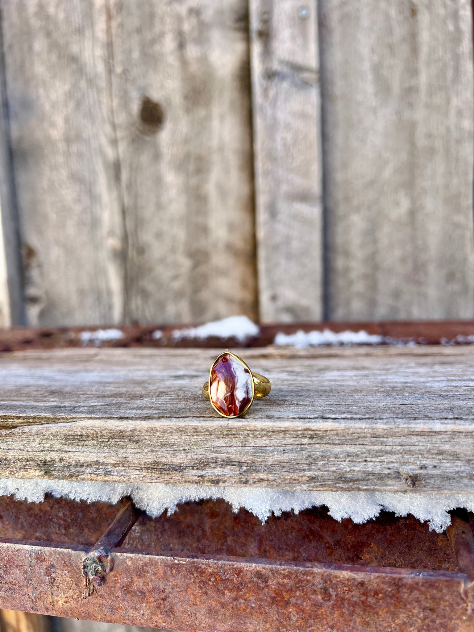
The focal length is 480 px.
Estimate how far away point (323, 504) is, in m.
0.14
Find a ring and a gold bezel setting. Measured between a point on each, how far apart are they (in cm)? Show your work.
Ring: pixel (234, 385), depth ≈ 14.5 cm
Gold bezel setting: pixel (253, 386), depth ≈ 15.0 cm
Gap in the image plane ≈ 0.6 cm
Depth gap = 15.0 − 14.5 = 0.5 cm
Distance = √(gap in the image plane² + depth gap²) = √(0.6² + 0.5²) = 0.8 cm
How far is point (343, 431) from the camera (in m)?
0.13
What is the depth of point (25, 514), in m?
0.15
